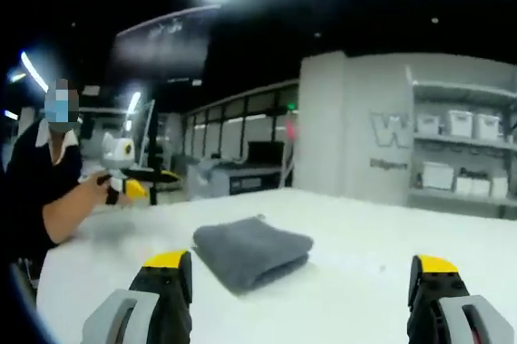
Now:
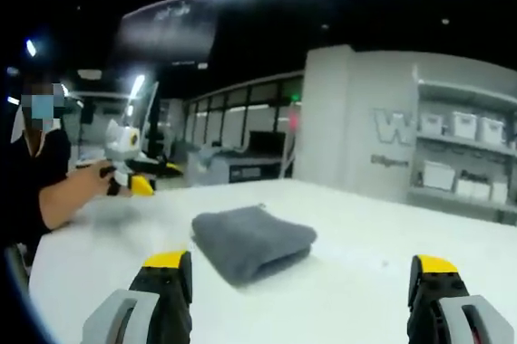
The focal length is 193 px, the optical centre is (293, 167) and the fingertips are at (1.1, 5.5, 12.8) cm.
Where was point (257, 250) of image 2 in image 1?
[256, 260]
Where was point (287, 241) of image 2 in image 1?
[286, 250]
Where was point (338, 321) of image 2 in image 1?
[336, 325]
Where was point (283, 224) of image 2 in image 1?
[282, 234]
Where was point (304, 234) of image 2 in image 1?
[301, 243]
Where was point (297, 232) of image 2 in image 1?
[294, 241]
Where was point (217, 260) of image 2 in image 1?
[219, 270]
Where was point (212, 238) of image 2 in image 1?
[214, 250]
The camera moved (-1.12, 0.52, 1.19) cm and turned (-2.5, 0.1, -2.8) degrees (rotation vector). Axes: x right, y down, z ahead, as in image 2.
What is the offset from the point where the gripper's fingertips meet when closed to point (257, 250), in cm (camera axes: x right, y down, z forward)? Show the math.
In image 1: (256, 260)
Lens distortion: small
Corrected for the turn = (256, 260) rotated by (2.5, -0.1, 2.8) degrees = (252, 248)
Parallax in x = 252 − 257 = -5 px, too small to triangulate
Estimated depth ≈ 26.0 cm
Right of the camera ≈ -5.4 cm
Down from the camera ≈ 12.1 cm
From the fingertips = (right, down, depth) − fingertips = (-5.4, 12.1, 26.0) − (1.1, 5.5, 12.8) = (-6.5, 6.6, 13.2) cm
Would the fingertips close on that exact spot? no
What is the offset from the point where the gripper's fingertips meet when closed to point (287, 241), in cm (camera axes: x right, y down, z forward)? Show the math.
In image 1: (286, 250)
Lens distortion: small
Corrected for the turn = (286, 250) rotated by (2.5, -0.1, 2.8) degrees = (282, 240)
Parallax in x = 282 − 287 = -5 px, too small to triangulate
Estimated depth ≈ 30.0 cm
Right of the camera ≈ -1.0 cm
Down from the camera ≈ 12.1 cm
From the fingertips = (right, down, depth) − fingertips = (-1.0, 12.1, 30.0) − (1.1, 5.5, 12.8) = (-2.1, 6.6, 17.2) cm
Would the fingertips close on that exact spot? no
